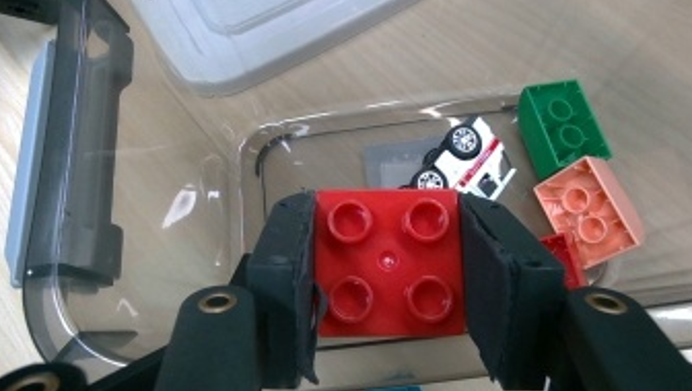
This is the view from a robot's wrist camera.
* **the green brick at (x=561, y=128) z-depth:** 9.1 in
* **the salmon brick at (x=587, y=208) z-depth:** 8.5 in
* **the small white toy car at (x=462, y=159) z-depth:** 8.2 in
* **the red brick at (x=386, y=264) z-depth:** 3.8 in
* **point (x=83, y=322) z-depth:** 4.4 in
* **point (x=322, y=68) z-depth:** 11.2 in
